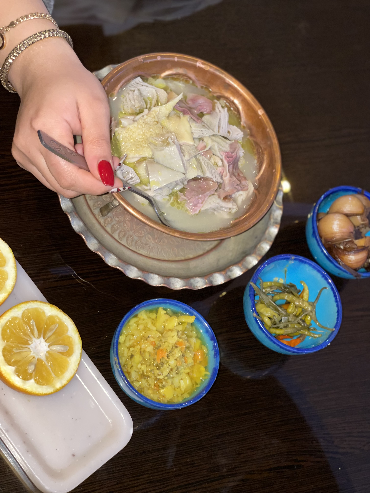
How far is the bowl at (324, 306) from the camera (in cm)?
81.3
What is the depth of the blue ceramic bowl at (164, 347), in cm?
75.2
